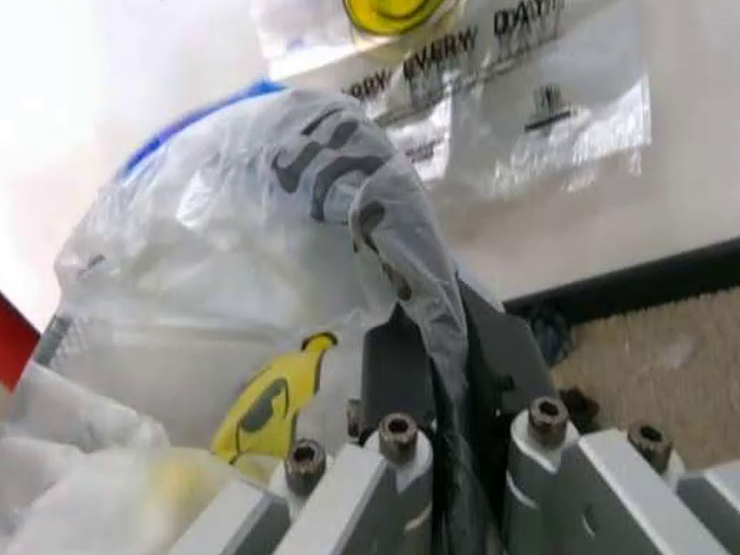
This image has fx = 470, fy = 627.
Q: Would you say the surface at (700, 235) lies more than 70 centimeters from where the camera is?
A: no
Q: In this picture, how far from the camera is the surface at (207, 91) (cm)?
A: approx. 51.9 centimeters
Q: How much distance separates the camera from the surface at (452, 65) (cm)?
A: approx. 39.7 centimeters
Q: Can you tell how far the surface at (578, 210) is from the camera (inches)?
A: approx. 19.7 inches
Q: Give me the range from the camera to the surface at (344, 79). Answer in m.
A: approx. 0.433 meters
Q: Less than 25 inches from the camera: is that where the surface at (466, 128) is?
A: yes
